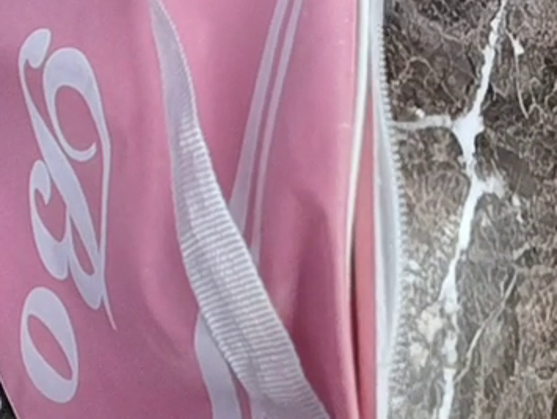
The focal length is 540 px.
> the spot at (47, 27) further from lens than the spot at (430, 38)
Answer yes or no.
no
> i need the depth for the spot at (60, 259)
about 17.6 cm
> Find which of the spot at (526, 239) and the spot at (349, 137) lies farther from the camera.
the spot at (526, 239)
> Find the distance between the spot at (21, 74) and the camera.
about 18.1 cm
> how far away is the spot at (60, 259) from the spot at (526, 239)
about 18.6 cm
